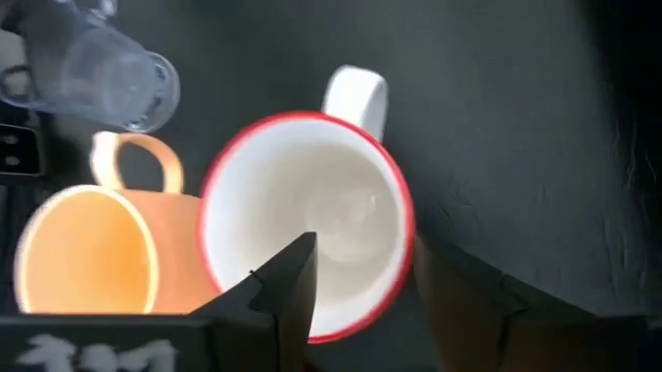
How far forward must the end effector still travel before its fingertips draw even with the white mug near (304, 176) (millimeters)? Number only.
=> 51
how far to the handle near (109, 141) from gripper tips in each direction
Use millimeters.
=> left by 131 / up by 16 / forward by 81
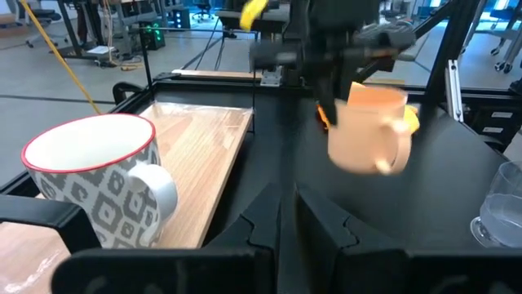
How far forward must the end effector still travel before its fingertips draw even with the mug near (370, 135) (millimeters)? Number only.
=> 173
